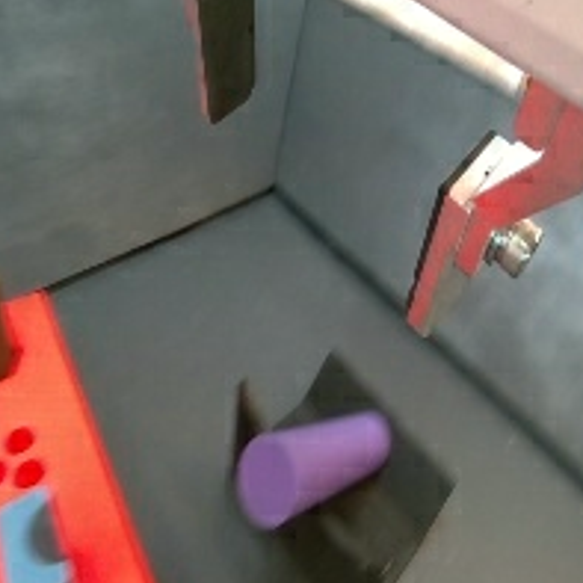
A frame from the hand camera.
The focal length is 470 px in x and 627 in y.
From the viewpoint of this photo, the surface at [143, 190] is 467 mm away.
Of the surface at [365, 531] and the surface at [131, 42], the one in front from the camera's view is the surface at [365, 531].
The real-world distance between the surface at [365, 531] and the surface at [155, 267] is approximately 272 mm.
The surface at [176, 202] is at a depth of 489 mm.
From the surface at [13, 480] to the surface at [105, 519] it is 56 mm.
